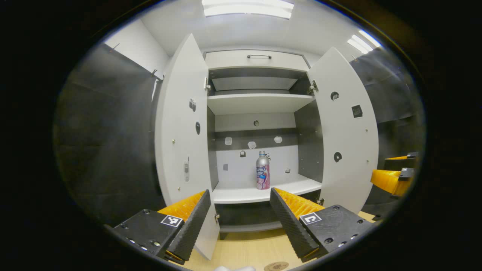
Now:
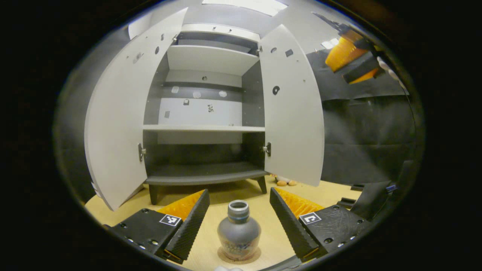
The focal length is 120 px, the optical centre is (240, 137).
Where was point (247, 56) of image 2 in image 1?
[301, 98]
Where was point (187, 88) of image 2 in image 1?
[240, 138]
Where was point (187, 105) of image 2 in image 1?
[244, 157]
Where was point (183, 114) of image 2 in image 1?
[242, 166]
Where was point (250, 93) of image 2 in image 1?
[308, 140]
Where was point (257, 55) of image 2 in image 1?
[311, 94]
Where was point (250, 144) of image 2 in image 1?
hidden
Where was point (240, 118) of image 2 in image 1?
[297, 163]
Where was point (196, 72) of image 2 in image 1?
[245, 116]
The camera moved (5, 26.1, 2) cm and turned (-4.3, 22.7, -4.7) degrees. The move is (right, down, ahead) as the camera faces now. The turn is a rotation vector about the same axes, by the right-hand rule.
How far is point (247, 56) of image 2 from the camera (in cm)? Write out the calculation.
Match in image 1: (301, 98)
Lens distortion: too large to triangulate
Depth ≈ 48.3 cm
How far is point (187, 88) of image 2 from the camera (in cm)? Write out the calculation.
Match in image 1: (240, 138)
Lens distortion: too large to triangulate
Depth ≈ 58.9 cm
